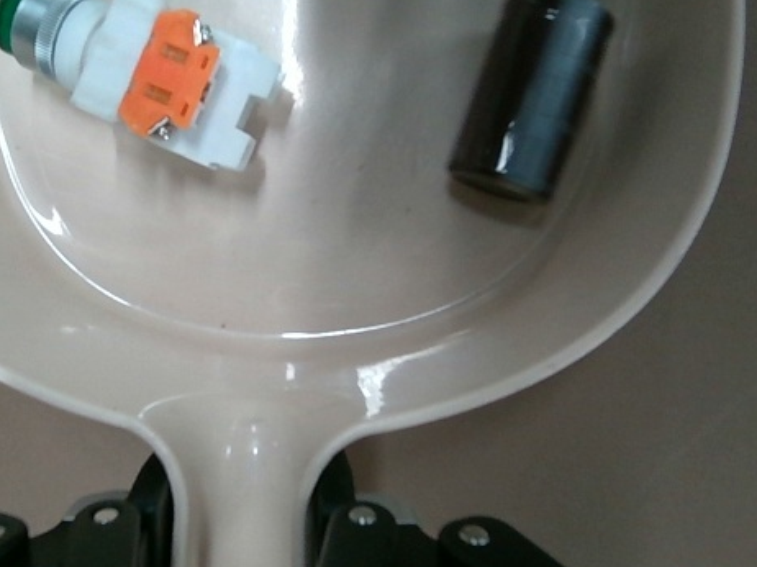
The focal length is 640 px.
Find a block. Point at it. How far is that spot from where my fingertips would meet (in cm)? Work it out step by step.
Where the fingertips would meet: at (250, 491), depth ≈ 16.4 cm
Block: at (531, 95), depth ≈ 17.5 cm
Ahead = object depth − fingertip depth = 17.5 − 16.4 = 1.1 cm
Right of the fingertips ≈ 7.7 cm
Down from the fingertips ≈ -10.5 cm
Distance = √(ahead² + right² + down²) = √(1.1² + 7.7² + (-10.5)²) = 13.1 cm
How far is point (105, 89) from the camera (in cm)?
18.2
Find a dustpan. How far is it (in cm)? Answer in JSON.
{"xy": [302, 226], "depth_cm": 20.0}
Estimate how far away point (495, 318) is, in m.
0.179
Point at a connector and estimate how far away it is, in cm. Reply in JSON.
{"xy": [146, 82], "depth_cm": 18.1}
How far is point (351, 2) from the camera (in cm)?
19.8
